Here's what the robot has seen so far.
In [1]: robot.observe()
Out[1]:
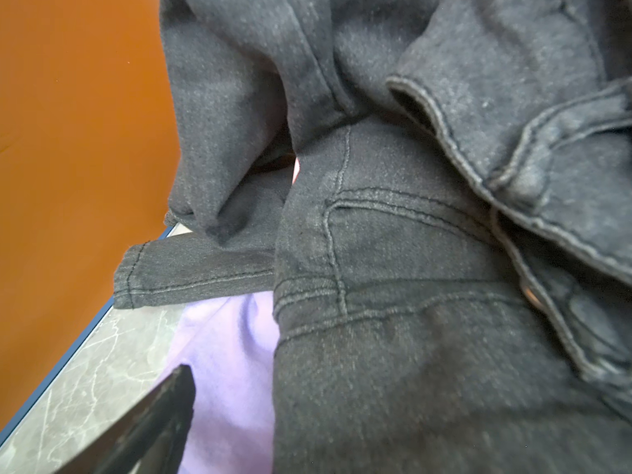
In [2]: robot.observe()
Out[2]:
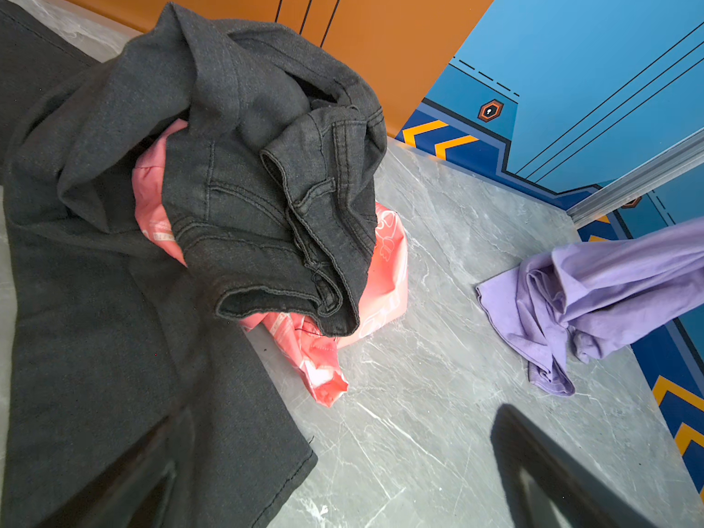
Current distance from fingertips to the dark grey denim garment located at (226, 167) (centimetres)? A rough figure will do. About 22 centimeters straight-line.
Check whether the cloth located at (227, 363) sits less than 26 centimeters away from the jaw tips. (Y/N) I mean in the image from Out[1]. Y.
